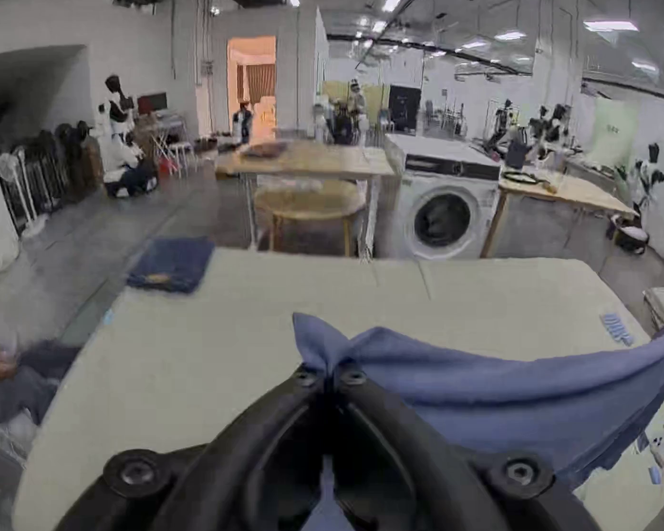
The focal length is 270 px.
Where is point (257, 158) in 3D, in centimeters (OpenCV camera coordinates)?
(-43.5, -62.0, 146.8)

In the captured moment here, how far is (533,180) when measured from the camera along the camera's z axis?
1.51 meters

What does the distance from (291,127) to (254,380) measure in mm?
6133

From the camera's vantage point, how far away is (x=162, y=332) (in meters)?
0.63

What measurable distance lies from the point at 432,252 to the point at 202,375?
143.4 cm

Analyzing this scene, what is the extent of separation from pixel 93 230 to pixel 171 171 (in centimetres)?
182.2

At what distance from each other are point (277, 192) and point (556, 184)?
2102mm

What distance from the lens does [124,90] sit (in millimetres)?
3151

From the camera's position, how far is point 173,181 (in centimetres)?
328.9

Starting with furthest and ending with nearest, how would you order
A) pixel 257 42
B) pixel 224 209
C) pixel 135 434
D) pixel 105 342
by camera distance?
pixel 257 42 > pixel 224 209 > pixel 105 342 > pixel 135 434

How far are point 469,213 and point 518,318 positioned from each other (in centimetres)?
86.7

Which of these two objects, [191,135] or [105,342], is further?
[191,135]

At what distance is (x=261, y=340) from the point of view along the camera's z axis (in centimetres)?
66.2

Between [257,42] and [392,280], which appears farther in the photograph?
[257,42]

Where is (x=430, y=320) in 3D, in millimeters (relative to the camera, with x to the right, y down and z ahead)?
(288, 163, 759)

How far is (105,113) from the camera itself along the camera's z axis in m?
2.09

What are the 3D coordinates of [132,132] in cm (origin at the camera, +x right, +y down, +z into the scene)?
(-255.0, -165.0, 256.4)

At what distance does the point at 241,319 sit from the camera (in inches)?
27.99

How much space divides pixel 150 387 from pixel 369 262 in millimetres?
793

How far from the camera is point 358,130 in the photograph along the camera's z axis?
8.224 feet

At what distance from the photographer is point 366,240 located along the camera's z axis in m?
1.87

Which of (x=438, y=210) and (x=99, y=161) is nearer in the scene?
(x=438, y=210)

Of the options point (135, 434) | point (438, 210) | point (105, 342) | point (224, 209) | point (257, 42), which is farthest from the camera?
point (257, 42)
